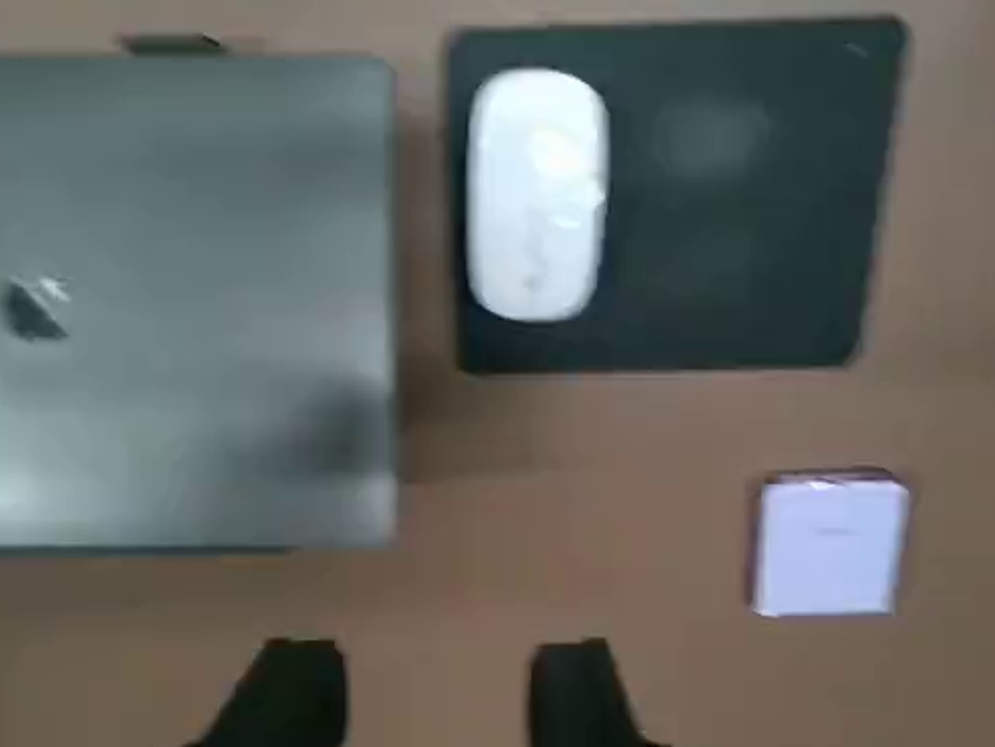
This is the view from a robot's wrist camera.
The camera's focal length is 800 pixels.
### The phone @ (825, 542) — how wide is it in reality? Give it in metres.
0.082 m

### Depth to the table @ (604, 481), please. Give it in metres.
0.438 m

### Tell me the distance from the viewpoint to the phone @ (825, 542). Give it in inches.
17.1 in

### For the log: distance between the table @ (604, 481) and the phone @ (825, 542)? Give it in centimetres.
12.6 cm

